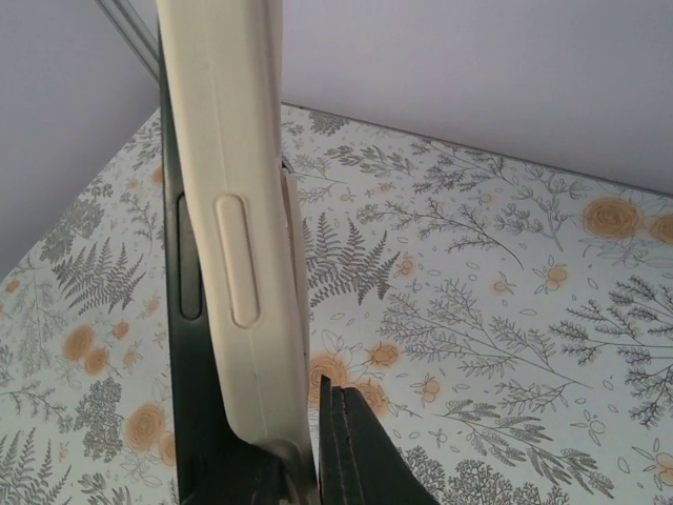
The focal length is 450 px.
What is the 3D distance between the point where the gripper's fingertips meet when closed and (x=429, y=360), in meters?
0.278

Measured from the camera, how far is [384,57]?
426 mm

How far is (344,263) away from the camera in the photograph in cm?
42.6

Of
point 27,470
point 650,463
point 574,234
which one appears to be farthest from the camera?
point 27,470

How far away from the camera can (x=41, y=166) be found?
0.613 m

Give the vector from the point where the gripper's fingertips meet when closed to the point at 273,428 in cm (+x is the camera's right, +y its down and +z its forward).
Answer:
(-0.3, -0.9, -3.1)

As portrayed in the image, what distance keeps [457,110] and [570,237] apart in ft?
0.495

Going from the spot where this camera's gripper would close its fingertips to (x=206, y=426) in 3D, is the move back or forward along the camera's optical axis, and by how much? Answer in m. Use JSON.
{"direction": "back", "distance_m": 0.027}

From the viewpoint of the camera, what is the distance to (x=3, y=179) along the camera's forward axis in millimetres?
579

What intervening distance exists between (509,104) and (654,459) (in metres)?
0.274

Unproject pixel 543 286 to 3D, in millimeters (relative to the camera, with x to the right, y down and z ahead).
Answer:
(159, 27, 362)

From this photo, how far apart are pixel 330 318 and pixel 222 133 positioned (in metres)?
0.355

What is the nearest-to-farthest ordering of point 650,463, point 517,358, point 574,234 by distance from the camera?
point 650,463 < point 517,358 < point 574,234

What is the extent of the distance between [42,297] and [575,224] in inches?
22.94

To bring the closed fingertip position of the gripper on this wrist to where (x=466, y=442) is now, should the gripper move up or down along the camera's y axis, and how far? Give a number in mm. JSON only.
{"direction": "down", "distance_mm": 97}

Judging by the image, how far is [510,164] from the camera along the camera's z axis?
429 mm

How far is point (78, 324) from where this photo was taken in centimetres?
48.7

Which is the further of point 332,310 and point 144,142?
point 144,142

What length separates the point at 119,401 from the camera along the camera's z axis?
419 millimetres

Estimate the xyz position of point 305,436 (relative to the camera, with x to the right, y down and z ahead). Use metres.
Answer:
(-0.005, 0.027, 0.067)

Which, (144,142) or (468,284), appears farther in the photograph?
(144,142)

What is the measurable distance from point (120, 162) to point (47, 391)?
0.329m

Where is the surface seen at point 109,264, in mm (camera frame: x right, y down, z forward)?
(-274, 15, 523)

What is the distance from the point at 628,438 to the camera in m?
0.296

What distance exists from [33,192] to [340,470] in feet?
2.346

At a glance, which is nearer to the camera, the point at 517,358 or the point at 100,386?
the point at 517,358

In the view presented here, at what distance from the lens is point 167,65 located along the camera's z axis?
5.1 cm
